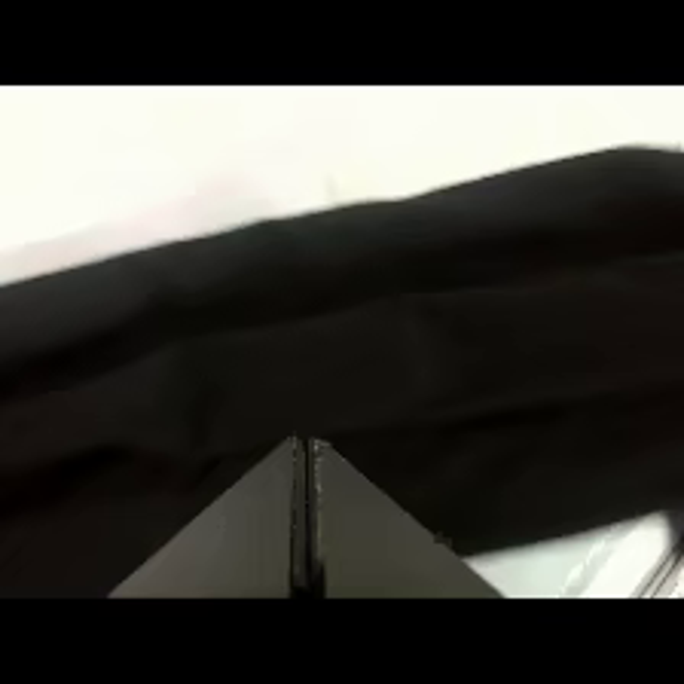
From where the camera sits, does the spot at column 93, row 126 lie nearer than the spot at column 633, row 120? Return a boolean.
True

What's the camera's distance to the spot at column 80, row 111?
I'd say 28 centimetres.

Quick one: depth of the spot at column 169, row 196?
Estimated at 31 centimetres.

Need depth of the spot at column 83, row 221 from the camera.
Its depth is about 28 centimetres.

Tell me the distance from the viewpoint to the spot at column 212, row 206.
Its depth is about 32 centimetres.

